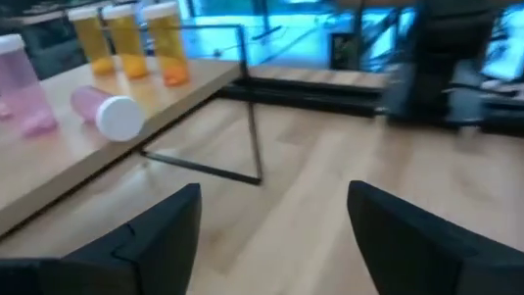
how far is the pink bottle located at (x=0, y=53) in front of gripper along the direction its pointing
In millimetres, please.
98 mm
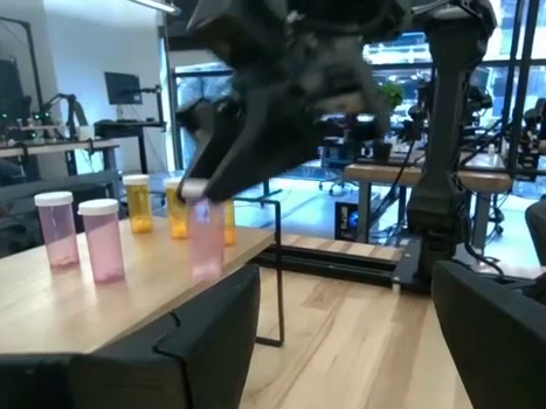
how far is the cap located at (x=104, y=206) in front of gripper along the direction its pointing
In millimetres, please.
166 mm
